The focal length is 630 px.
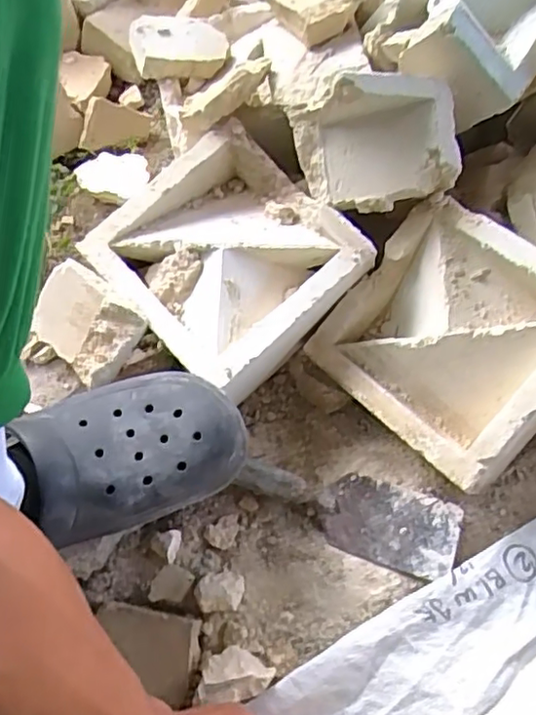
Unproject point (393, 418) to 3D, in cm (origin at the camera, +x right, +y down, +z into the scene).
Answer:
(11.1, 5.4, 55.9)

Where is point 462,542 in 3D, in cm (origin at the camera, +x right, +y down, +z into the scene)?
(17.5, 16.7, 57.3)

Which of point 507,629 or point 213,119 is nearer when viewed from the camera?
point 507,629

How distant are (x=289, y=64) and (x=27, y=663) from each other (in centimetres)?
57.5

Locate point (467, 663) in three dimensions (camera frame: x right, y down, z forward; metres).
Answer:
(0.164, 0.252, 0.528)

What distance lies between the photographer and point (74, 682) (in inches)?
13.04

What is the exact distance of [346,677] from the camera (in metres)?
0.52

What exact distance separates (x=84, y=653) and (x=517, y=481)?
1.400 feet

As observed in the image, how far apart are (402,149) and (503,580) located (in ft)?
1.26

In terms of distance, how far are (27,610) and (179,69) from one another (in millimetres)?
585

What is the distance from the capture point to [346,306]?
60.4 cm

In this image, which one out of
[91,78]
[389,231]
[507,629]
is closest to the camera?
[507,629]

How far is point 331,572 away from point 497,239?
326 mm

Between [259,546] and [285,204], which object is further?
[285,204]

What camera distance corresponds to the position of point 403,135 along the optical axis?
1.826ft

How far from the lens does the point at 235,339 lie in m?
0.57

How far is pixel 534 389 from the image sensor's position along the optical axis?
20.04 inches

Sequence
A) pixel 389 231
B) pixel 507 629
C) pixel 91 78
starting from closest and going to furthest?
1. pixel 507 629
2. pixel 389 231
3. pixel 91 78

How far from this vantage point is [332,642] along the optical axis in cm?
53.3

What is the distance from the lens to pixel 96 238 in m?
0.59

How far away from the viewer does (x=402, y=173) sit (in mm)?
559

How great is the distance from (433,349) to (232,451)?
20.8cm

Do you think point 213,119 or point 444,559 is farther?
point 213,119
